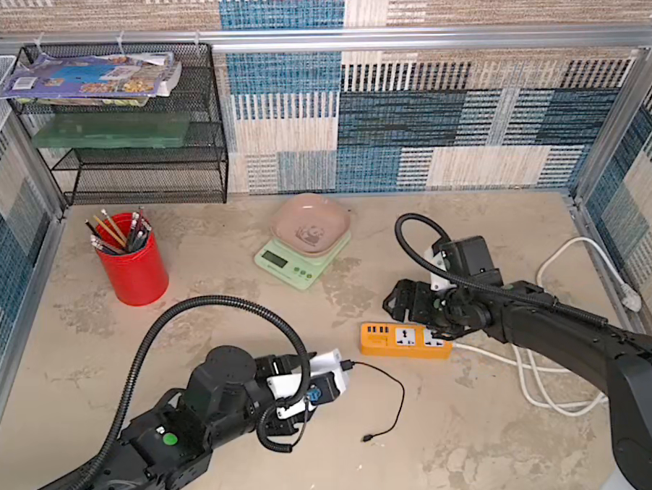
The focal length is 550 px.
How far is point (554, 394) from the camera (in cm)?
92.9
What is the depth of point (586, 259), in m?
1.127
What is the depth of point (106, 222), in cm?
98.4
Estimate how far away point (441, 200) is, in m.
1.230
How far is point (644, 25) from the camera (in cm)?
96.0
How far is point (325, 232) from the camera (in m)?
1.116
